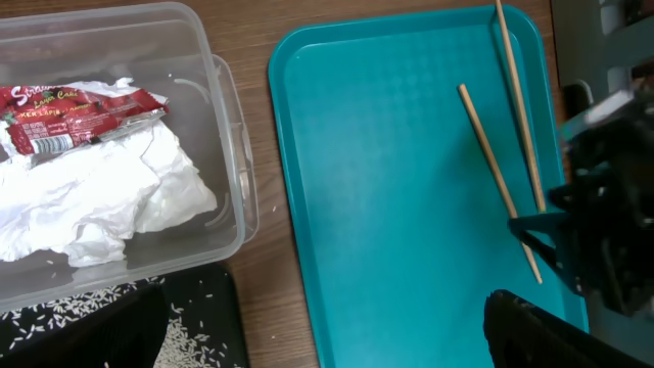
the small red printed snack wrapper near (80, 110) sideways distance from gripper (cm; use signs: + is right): -21
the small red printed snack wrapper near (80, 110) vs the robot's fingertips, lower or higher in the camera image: higher
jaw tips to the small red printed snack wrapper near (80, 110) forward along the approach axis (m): 0.21
